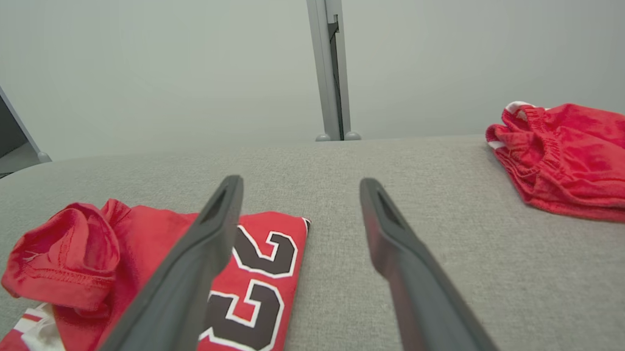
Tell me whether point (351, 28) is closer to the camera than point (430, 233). No
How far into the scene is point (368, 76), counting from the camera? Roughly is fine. Approximately 65 centimetres
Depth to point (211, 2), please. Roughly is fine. Approximately 61 centimetres
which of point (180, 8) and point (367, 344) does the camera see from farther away Point (180, 8)
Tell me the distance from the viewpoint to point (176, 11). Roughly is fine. Approximately 64 centimetres
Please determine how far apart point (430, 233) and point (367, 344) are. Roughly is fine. Approximately 10 centimetres
